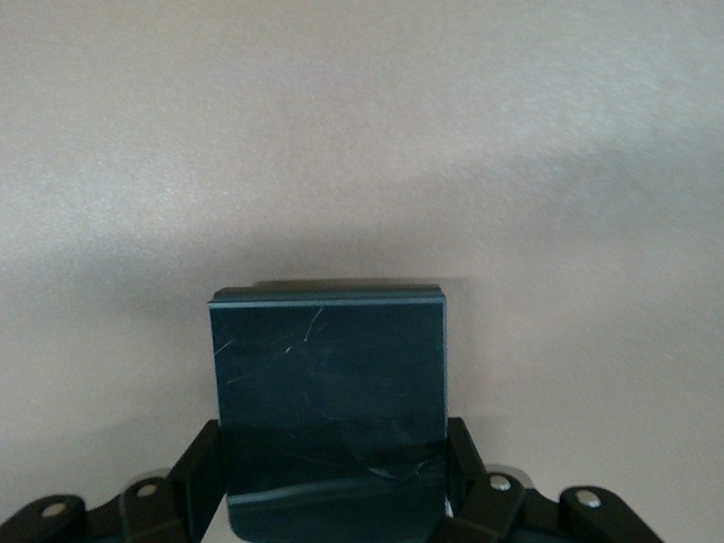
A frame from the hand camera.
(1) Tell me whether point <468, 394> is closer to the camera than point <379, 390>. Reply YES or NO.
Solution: NO
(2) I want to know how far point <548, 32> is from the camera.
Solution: I'd say 0.134 meters.
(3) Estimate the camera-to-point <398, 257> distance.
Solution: About 0.148 meters.
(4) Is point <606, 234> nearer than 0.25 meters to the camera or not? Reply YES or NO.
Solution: YES
